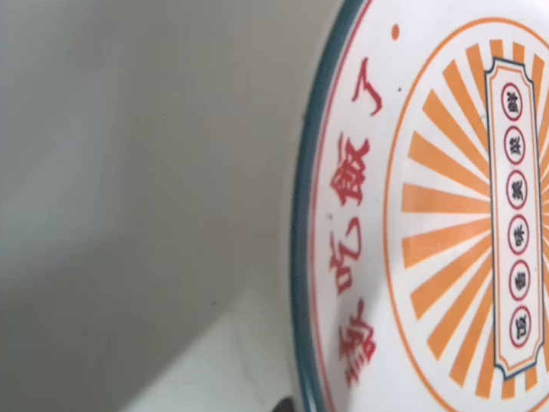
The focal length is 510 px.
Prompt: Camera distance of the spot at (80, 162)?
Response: 11.3 centimeters.

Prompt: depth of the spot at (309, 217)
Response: 9.9 centimeters.

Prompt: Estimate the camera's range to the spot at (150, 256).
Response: 12.0 centimeters.

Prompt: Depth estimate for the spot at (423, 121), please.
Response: 12.2 centimeters.

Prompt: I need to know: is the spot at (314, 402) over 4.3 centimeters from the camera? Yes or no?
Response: Yes.

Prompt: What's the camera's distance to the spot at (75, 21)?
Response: 11.0 centimeters.

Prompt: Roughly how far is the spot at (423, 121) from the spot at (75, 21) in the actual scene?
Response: 7.3 centimeters.

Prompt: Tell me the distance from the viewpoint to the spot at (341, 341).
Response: 10.5 centimeters.

